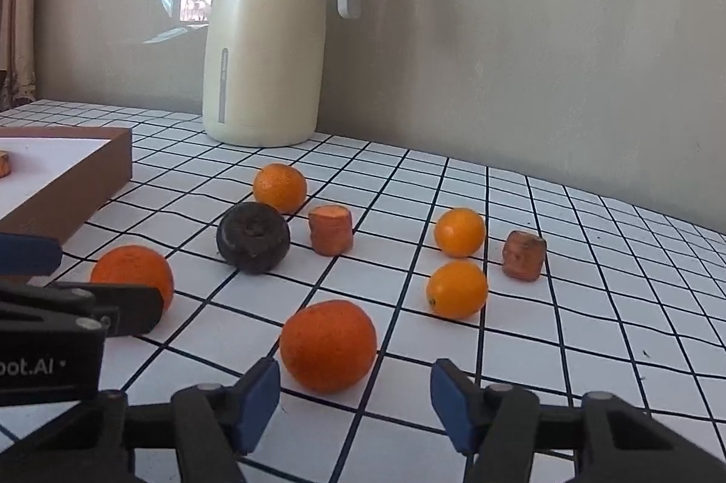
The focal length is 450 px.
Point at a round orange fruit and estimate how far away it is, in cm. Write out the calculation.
Location: (329, 340)
Edge pixels: (313, 304), (344, 388)
Span in pixels = sqrt((344 - 313)^2 + (388 - 304)^2) = 90 px
Physical span ≈ 3.5 cm
Depth = focal length * physical span / span in pixels = 450 * 3.5 / 90 = 17.5 cm
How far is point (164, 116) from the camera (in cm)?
55.3
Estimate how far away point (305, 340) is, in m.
0.170
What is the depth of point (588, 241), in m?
0.360
